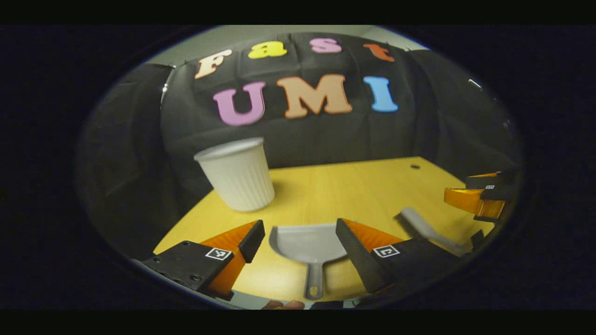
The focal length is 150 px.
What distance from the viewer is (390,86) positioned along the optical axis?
429 mm

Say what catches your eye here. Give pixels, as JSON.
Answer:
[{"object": "yellow wooden worktop", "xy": [335, 186]}]

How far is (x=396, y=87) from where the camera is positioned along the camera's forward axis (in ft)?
1.382
